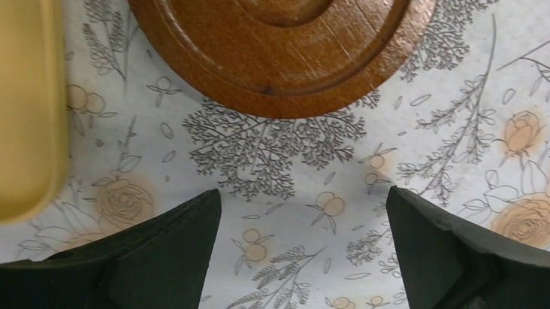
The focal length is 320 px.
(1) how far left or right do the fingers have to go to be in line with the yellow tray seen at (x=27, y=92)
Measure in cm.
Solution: left by 10.9 centimetres
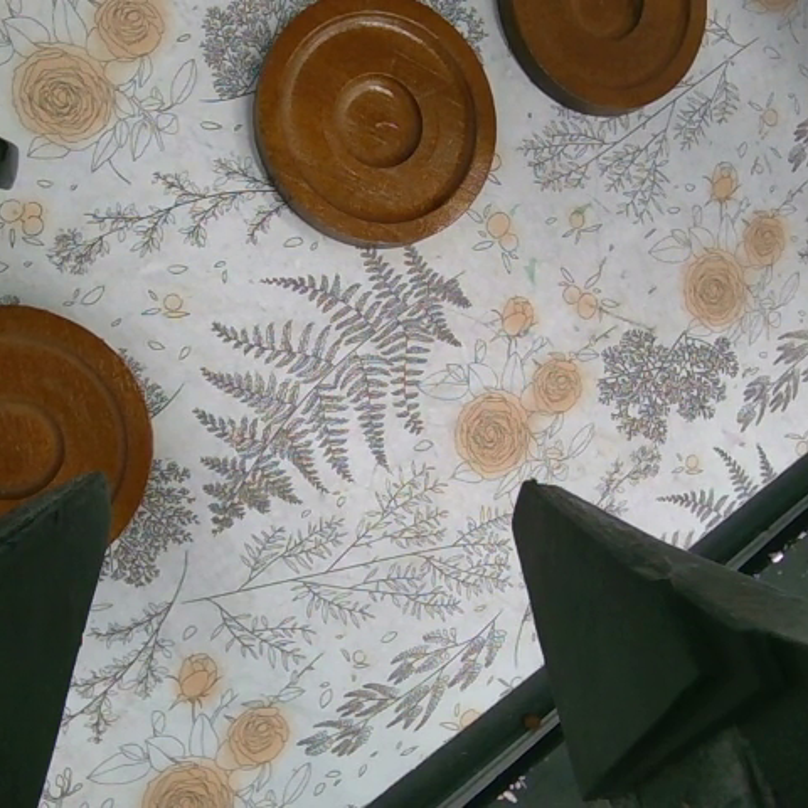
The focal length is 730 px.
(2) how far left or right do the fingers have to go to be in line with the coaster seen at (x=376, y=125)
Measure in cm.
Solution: right by 2.5 centimetres
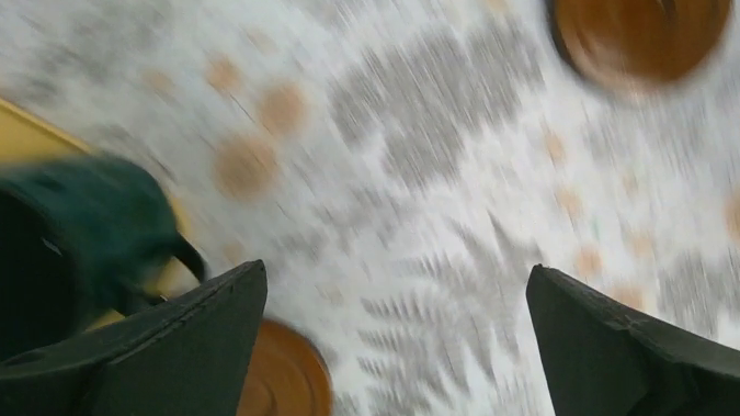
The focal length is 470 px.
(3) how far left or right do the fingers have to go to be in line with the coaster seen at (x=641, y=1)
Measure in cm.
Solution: right by 14.6 centimetres
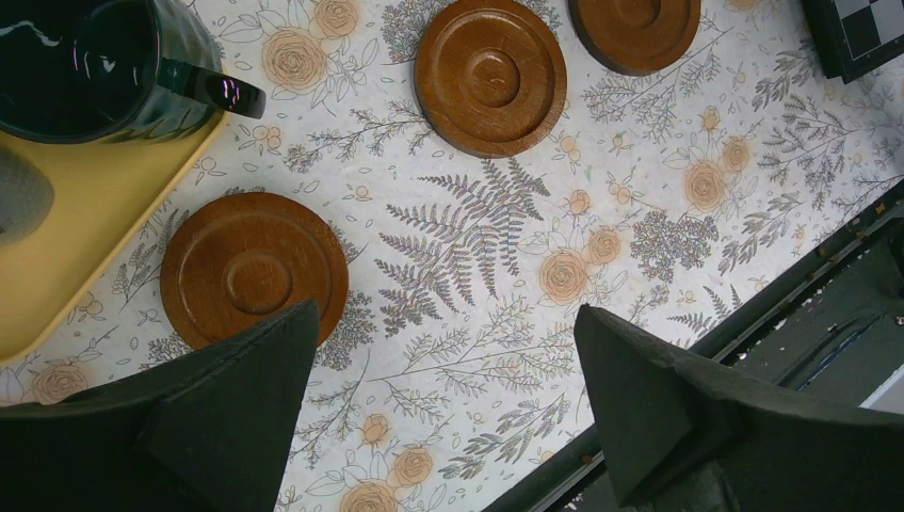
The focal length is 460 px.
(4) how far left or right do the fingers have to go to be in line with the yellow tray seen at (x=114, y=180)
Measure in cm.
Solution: left by 19.8 centimetres
